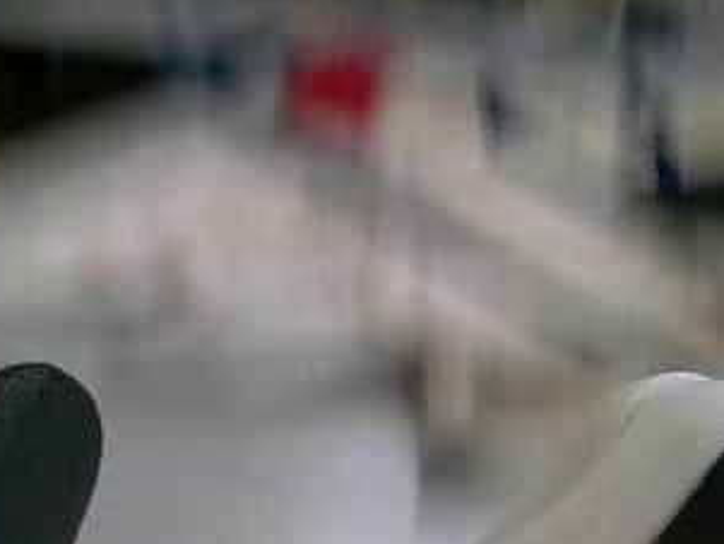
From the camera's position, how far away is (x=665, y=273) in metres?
0.444

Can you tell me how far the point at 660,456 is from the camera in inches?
3.45

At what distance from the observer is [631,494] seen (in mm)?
89

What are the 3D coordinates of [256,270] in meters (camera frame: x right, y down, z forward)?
(-0.052, 0.000, 0.475)

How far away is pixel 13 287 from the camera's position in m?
0.459

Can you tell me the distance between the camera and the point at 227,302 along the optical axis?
1.479 ft

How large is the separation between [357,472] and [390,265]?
0.140 meters

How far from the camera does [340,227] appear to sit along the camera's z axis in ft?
1.645

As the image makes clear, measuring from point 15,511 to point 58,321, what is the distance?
37.8cm

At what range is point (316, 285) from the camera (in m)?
0.463

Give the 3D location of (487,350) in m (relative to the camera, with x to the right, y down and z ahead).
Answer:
(0.053, 0.034, 0.424)

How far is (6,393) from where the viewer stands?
0.274 feet

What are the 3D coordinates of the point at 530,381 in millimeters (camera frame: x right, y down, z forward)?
(68, 46, 408)

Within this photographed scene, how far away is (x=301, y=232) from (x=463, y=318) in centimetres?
10.4

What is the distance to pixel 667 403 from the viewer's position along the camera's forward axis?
9.2 centimetres
